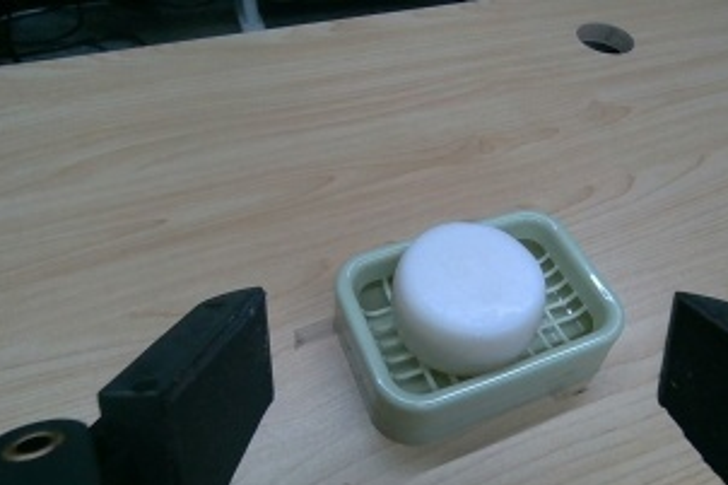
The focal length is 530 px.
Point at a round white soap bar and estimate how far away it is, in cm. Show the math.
Pixel: (468, 283)
Endpoints: (468, 223), (468, 375)
Apparent size = 375 - 223 = 152 px
Physical size ≈ 6.7 cm
Depth = focal length × physical size / apparent size = 530 × 6.7 / 152 = 23.4 cm
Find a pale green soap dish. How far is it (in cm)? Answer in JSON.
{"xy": [427, 404], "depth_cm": 20.5}
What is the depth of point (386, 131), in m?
0.345
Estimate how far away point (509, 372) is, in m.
0.217
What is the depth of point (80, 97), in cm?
33.6
